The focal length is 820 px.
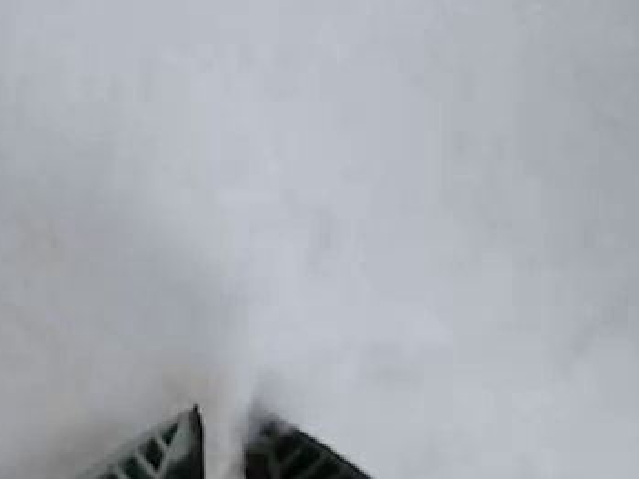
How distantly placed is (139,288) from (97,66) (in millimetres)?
37

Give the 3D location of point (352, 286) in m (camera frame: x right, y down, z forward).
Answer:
(0.005, 0.008, 0.138)

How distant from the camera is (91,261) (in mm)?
135

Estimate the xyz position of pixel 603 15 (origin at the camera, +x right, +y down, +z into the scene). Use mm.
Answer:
(47, -37, 143)

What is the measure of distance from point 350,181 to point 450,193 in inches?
0.66

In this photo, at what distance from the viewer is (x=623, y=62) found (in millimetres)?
143

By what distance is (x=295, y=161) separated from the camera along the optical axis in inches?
5.43

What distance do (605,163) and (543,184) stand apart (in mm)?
11

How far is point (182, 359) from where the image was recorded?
13.5cm

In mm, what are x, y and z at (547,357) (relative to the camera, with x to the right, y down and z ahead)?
(38, 20, 141)

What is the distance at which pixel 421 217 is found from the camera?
140 mm

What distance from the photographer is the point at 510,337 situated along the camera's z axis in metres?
0.140

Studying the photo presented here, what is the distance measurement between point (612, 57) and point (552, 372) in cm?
5.3

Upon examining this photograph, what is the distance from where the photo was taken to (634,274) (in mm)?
142

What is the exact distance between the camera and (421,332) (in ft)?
0.456

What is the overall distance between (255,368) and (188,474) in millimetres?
28

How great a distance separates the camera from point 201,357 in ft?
0.445
